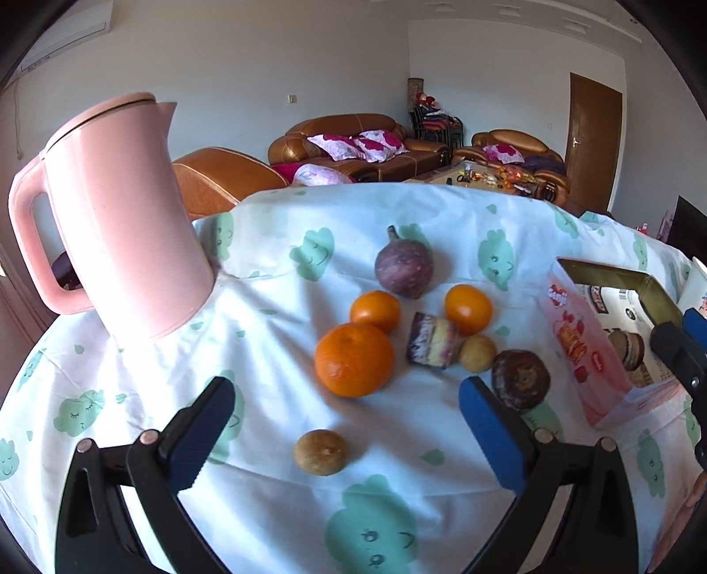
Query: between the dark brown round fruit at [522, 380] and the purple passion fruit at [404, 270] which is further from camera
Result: the purple passion fruit
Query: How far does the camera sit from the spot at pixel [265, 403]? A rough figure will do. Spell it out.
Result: sixteen centimetres
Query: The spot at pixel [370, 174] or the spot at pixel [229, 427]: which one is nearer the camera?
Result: the spot at pixel [229, 427]
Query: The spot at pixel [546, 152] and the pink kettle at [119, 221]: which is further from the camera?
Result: the spot at pixel [546, 152]
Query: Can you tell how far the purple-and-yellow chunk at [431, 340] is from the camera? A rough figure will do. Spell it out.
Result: sixteen centimetres
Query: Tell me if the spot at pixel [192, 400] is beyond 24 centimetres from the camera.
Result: no
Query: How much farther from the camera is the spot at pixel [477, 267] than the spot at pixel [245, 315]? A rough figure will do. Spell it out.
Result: three centimetres
